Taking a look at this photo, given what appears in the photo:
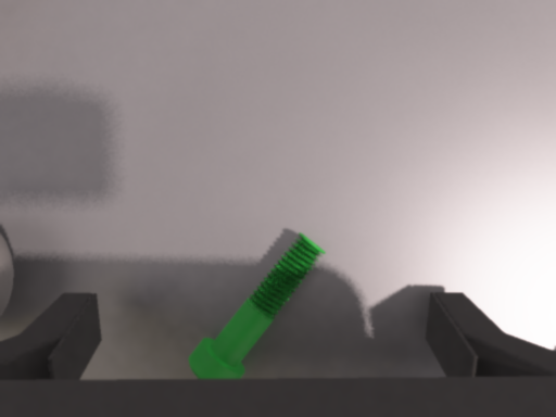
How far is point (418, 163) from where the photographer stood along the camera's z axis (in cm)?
12.1

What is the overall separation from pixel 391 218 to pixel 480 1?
2.23 inches

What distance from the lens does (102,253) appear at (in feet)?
0.422

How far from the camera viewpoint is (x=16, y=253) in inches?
5.16

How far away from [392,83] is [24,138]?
95 mm

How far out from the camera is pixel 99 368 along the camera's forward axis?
127mm

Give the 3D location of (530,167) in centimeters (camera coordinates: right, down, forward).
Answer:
(5.9, -0.9, 11.8)

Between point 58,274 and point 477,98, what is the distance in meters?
0.112

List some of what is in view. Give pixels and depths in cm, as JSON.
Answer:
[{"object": "bolt", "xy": [254, 315], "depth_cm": 11.3}]

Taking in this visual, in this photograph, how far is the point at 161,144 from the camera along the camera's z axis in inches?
5.06

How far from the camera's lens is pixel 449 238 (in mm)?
119

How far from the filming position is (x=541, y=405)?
5.1 cm

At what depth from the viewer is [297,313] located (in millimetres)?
122

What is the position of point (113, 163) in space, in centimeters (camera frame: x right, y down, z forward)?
(-4.2, -1.2, 13.0)

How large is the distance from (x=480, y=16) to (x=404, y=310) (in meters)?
0.072
